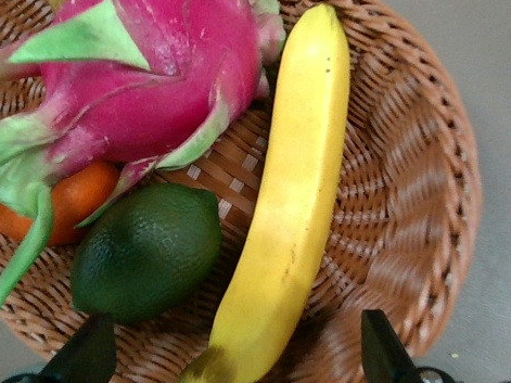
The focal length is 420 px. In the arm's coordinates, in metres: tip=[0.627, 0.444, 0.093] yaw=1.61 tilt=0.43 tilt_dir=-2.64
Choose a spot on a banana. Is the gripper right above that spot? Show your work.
Banana: at (265, 299)
Going straight down, the gripper lands at: (250, 317)
Offset right in the picture ≈ 0.005 m
Offset up in the picture ≈ 0.007 m
Picture right, in the arm's axes = (cos(yaw), sin(yaw)) = (cos(1.61), sin(1.61)) = (-0.039, 0.999)
Picture up, in the arm's axes = (-sin(yaw), cos(yaw)) = (-0.999, -0.039)
Move = offset right × picture right + offset up × picture up = 0.005 × (-0.039, 0.999) + 0.007 × (-0.999, -0.039) = (-0.007, 0.005) m
New position = tip + move = (0.627, 0.444) + (-0.007, 0.005) = (0.620, 0.449) m
Distance to move = √((-0.007)² + 0.005²) = 0.009 m
Lined up (within 0.02 m)? 0.009 < 0.02, so yes
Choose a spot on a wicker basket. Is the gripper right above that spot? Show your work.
Wicker basket: at (399, 247)
Going straight down, the gripper lands at: (250, 317)
Offset right in the picture ≈ 0.069 m
Offset up in the picture ≈ 0.030 m
Picture right, in the arm's axes = (cos(yaw), sin(yaw)) = (cos(1.61), sin(1.61)) = (-0.039, 0.999)
Picture up, in the arm's axes = (-sin(yaw), cos(yaw)) = (-0.999, -0.039)
Move = offset right × picture right + offset up × picture up = 0.069 × (-0.039, 0.999) + 0.030 × (-0.999, -0.039) = (-0.033, 0.068) m
New position = tip + move = (0.627, 0.444) + (-0.033, 0.068) = (0.594, 0.512) m
Distance to move = √((-0.033)² + 0.068²) = 0.076 m
Lined up (within 0.02 m)? 0.076 ≥ 0.02, so no
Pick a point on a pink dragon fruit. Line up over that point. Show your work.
Pink dragon fruit: at (151, 58)
Going straight down, the gripper lands at: (250, 317)
Offset right in the picture ≈ -0.036 m
Offset up in the picture ≈ 0.110 m
Picture right, in the arm's axes = (cos(yaw), sin(yaw)) = (cos(1.61), sin(1.61)) = (-0.039, 0.999)
Picture up, in the arm's axes = (-sin(yaw), cos(yaw)) = (-0.999, -0.039)
Move = offset right × picture right + offset up × picture up = -0.036 × (-0.039, 0.999) + 0.110 × (-0.999, -0.039) = (-0.108, -0.040) m
New position = tip + move = (0.627, 0.444) + (-0.108, -0.040) = (0.519, 0.404) m
Distance to move = √((-0.108)² + (-0.040)²) = 0.115 m
Lined up before moving (within 0.02 m)? 0.115 ≥ 0.02, so no
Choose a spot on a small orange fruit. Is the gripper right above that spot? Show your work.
Small orange fruit: at (84, 191)
Going straight down, the gripper lands at: (250, 317)
Offset right in the picture ≈ -0.088 m
Offset up in the picture ≈ 0.060 m
Picture right, in the arm's axes = (cos(yaw), sin(yaw)) = (cos(1.61), sin(1.61)) = (-0.039, 0.999)
Picture up, in the arm's axes = (-sin(yaw), cos(yaw)) = (-0.999, -0.039)
Move = offset right × picture right + offset up × picture up = -0.088 × (-0.039, 0.999) + 0.060 × (-0.999, -0.039) = (-0.057, -0.090) m
New position = tip + move = (0.627, 0.444) + (-0.057, -0.090) = (0.570, 0.354) m
Distance to move = √((-0.057)² + (-0.090)²) = 0.107 m
Lined up (within 0.02 m)? 0.107 ≥ 0.02, so no
